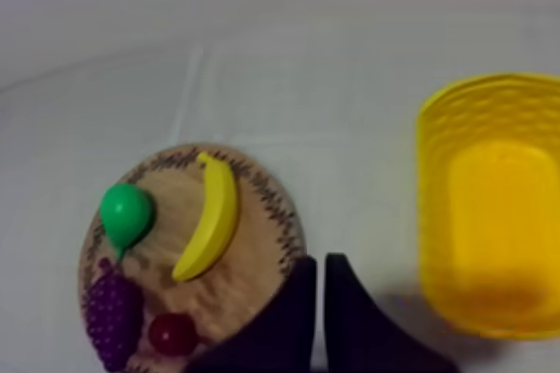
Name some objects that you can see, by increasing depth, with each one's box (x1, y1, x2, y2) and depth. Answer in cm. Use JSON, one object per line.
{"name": "red toy fruit", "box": [148, 314, 199, 357], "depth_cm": 37.6}
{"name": "purple toy grapes", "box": [84, 259, 144, 373], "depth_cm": 39.5}
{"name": "yellow toy banana", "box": [172, 152, 239, 281], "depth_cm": 41.3}
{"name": "green toy fruit", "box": [99, 184, 155, 257], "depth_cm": 42.9}

